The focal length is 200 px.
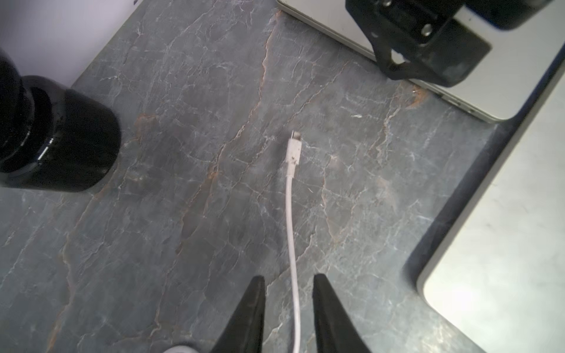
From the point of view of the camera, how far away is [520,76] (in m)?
0.14

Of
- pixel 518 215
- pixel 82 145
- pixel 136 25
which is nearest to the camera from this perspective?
pixel 518 215

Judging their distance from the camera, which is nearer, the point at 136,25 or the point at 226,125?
the point at 226,125

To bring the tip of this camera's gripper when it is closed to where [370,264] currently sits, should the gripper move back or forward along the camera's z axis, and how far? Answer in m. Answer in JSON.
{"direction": "forward", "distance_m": 0.050}

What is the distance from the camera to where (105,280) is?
18.1 centimetres

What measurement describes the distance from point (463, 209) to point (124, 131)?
0.30 metres

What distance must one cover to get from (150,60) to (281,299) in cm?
26.1

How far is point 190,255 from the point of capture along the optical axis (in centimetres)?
17.1

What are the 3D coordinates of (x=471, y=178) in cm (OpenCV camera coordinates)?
(13.4, 0.3, 14.2)

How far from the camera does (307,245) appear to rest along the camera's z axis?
6.11 inches

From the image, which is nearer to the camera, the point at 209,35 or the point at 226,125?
the point at 226,125

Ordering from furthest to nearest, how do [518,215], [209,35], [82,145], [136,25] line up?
[136,25] > [209,35] > [82,145] > [518,215]

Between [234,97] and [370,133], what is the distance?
126 mm

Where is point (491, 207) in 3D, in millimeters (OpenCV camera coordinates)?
(132, 20, 127)

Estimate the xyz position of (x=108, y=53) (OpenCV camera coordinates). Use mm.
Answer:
(-205, -131, 230)

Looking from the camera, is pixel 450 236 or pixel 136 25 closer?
pixel 450 236

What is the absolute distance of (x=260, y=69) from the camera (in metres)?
0.19

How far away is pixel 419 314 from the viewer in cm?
13.5

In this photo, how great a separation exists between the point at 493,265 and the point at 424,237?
37 mm

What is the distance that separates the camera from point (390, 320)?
137mm

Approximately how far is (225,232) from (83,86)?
9.39 inches

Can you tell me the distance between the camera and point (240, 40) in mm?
201

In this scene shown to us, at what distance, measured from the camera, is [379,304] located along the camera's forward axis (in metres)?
0.14

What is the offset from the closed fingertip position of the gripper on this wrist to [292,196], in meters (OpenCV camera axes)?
(0.007, -0.033, 0.069)

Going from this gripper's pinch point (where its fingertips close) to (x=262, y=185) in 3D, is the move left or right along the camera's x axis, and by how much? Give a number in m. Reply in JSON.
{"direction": "left", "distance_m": 0.019}

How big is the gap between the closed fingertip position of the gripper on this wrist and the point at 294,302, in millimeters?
67

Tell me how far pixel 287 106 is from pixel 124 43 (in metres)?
0.21
